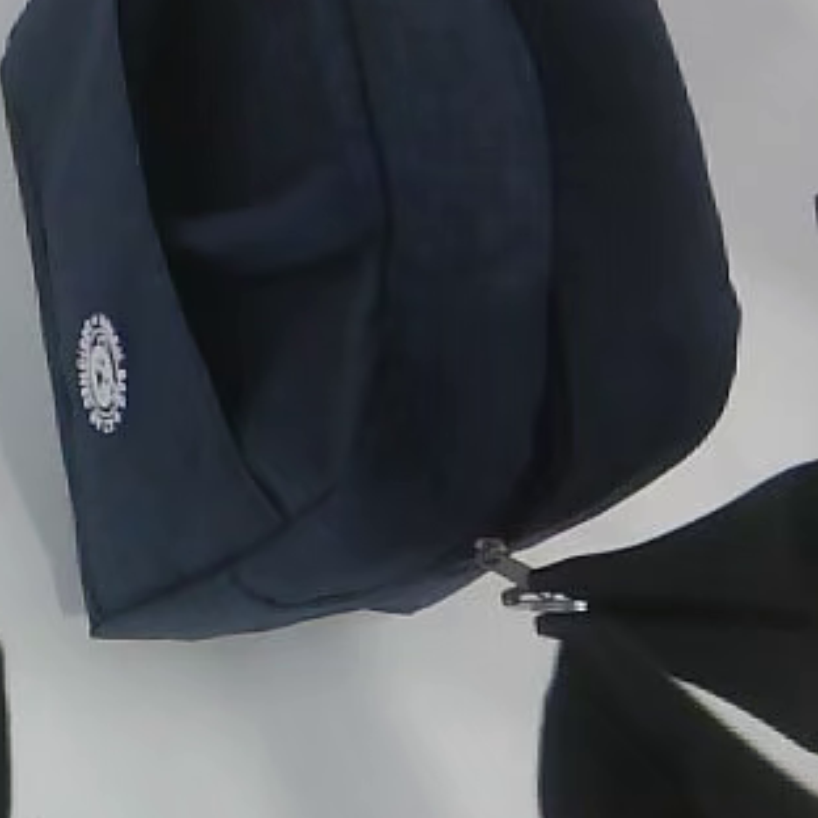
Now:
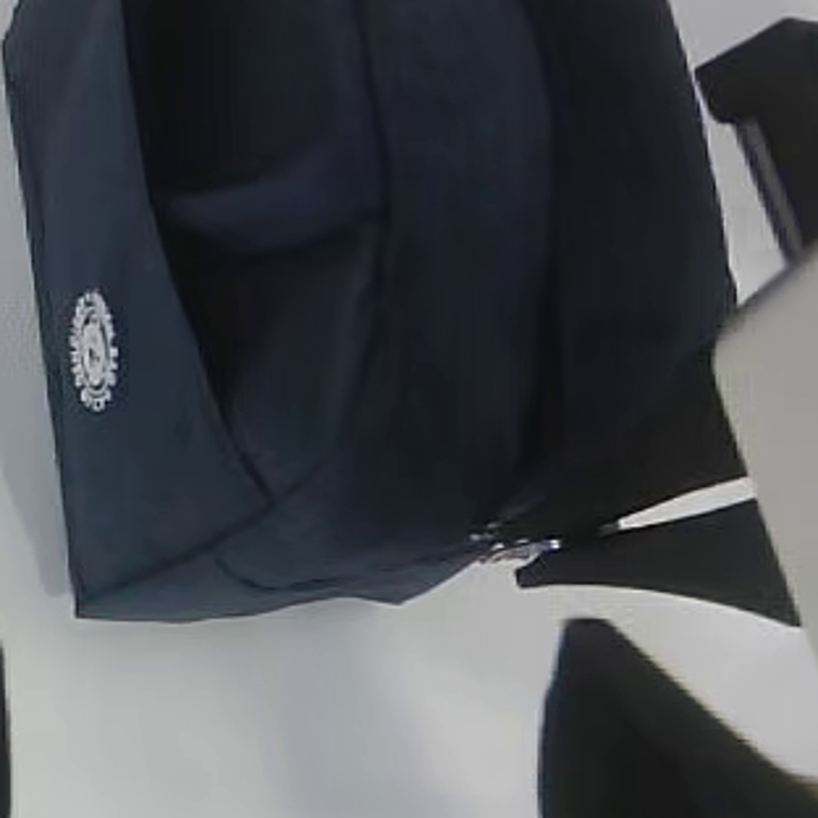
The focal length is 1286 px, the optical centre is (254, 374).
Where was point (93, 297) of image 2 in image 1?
[99, 320]
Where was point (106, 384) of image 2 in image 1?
[115, 406]
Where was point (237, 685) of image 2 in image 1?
[242, 706]
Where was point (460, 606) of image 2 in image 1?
[465, 627]
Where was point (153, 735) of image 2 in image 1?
[158, 755]
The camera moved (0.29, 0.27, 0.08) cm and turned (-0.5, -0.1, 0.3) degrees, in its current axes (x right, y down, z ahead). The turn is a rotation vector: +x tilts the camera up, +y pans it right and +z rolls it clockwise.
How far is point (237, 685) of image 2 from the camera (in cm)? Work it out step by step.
In image 1: (242, 706)
Lens distortion: small
Without the rotation = (242, 706) rotated by (0.5, 0.1, -0.3) degrees = (246, 694)
Parallax in x = 246 − 237 = 9 px, too small to triangulate
Depth ≈ 41.4 cm
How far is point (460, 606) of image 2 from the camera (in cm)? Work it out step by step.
In image 1: (465, 627)
Lens distortion: small
Without the rotation = (465, 627) rotated by (0.5, 0.1, -0.3) degrees = (468, 614)
Parallax in x = 468 − 460 = 8 px, too small to triangulate
Depth ≈ 45.1 cm
